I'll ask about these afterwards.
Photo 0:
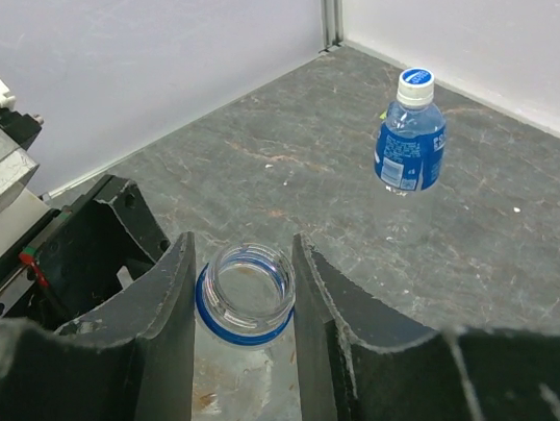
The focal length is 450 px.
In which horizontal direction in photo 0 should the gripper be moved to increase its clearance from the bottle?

Left.

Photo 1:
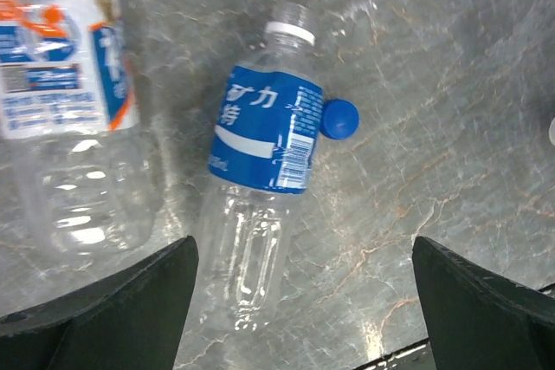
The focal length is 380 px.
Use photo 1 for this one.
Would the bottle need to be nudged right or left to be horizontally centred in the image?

Right.

